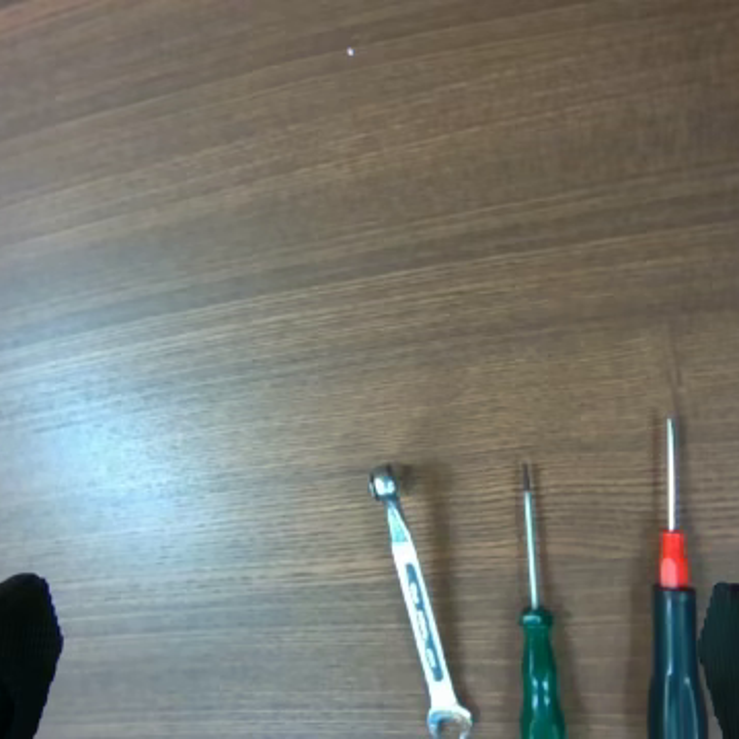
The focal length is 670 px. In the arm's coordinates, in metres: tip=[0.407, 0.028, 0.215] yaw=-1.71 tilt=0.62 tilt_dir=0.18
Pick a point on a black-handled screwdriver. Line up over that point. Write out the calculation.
Black-handled screwdriver: at (678, 616)
Where the gripper would land: (482, 514)
Offset right in the image ≈ 0.081 m
Offset up in the image ≈ -0.038 m
Image right, in the arm's axes = (cos(yaw), sin(yaw)) = (cos(-1.71), sin(-1.71)) = (-0.139, -0.990)
Image up, in the arm's axes = (-sin(yaw), cos(yaw)) = (0.990, -0.139)
Move = offset right × image right + offset up × image up = 0.081 × (-0.139, -0.990) + (-0.038) × (0.990, -0.139) = (-0.049, -0.075) m
Goal = tip + move = (0.407, 0.028) + (-0.049, -0.075) = (0.358, -0.047) m
Distance to move = √((-0.049)² + (-0.075)²) = 0.090 m
Already lined up (within 0.02 m)? 0.090 ≥ 0.02, so no
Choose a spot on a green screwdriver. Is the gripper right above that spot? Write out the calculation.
Green screwdriver: at (540, 707)
Where the gripper would land: (482, 514)
Offset right in the image ≈ 0.025 m
Offset up in the image ≈ -0.079 m
Image right, in the arm's axes = (cos(yaw), sin(yaw)) = (cos(-1.71), sin(-1.71)) = (-0.139, -0.990)
Image up, in the arm's axes = (-sin(yaw), cos(yaw)) = (0.990, -0.139)
Move = offset right × image right + offset up × image up = 0.025 × (-0.139, -0.990) + (-0.079) × (0.990, -0.139) = (-0.082, -0.014) m
Goal = tip + move = (0.407, 0.028) + (-0.082, -0.014) = (0.325, 0.014) m
Distance to move = √((-0.082)² + (-0.014)²) = 0.083 m
Lined up (within 0.02 m)? 0.083 ≥ 0.02, so no
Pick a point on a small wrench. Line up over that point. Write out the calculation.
Small wrench: at (446, 709)
Where the gripper would land: (482, 514)
Offset right in the image ≈ -0.017 m
Offset up in the image ≈ -0.086 m
Image right, in the arm's axes = (cos(yaw), sin(yaw)) = (cos(-1.71), sin(-1.71)) = (-0.139, -0.990)
Image up, in the arm's axes = (-sin(yaw), cos(yaw)) = (0.990, -0.139)
Move = offset right × image right + offset up × image up = -0.017 × (-0.139, -0.990) + (-0.086) × (0.990, -0.139) = (-0.083, 0.029) m
Goal = tip + move = (0.407, 0.028) + (-0.083, 0.029) = (0.324, 0.057) m
Distance to move = √((-0.083)² + 0.029²) = 0.088 m
Already lined up (within 0.02 m)? 0.088 ≥ 0.02, so no
